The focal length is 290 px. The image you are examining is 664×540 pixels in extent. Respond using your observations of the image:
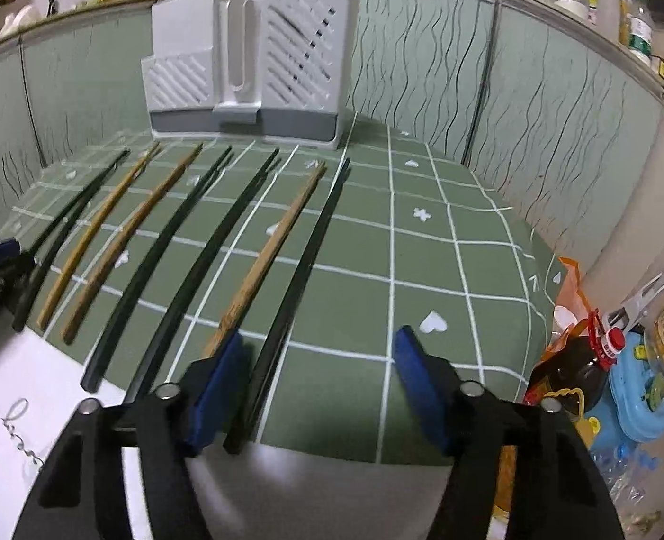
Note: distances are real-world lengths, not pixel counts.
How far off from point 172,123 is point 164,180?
120mm

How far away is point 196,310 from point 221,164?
0.16 m

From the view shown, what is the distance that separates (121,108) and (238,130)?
2.218 ft

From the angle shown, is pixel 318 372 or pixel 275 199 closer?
pixel 318 372

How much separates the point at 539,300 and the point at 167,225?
0.27 m

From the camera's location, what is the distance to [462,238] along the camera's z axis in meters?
0.20

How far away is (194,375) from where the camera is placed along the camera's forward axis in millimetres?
80

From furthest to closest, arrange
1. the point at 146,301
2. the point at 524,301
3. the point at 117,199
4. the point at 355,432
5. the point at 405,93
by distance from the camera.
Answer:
the point at 405,93
the point at 117,199
the point at 524,301
the point at 146,301
the point at 355,432

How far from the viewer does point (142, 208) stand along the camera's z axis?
0.602 feet

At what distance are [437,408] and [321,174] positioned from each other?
0.21 metres

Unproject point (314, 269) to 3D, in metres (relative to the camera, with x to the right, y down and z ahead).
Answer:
(-0.010, -0.001, 0.164)

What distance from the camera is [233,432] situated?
0.324ft

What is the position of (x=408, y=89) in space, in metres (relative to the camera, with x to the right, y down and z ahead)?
(0.158, -0.359, 0.488)

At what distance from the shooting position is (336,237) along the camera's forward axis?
185 mm

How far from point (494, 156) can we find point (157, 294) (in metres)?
0.60

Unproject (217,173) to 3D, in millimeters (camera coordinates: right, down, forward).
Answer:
(-99, -84, 231)

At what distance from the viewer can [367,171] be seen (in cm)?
25.7

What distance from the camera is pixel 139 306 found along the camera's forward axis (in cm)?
13.2

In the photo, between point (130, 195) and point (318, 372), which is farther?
point (130, 195)

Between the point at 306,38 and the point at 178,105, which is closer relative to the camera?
the point at 306,38

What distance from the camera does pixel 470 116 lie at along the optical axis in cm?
47.0

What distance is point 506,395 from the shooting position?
0.400ft

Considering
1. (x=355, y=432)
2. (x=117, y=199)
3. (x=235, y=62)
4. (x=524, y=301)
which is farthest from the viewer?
(x=235, y=62)
